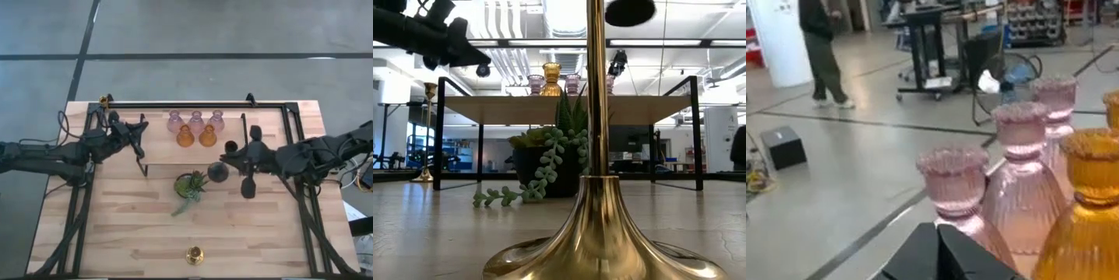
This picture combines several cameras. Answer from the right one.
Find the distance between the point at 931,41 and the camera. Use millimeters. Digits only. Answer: 4079
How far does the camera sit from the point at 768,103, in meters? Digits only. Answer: 4.957
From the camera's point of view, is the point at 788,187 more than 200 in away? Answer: Nope.
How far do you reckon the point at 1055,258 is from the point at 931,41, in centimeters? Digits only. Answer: 399.6
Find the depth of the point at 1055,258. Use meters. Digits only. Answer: 0.226
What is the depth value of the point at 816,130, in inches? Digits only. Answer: 147.9
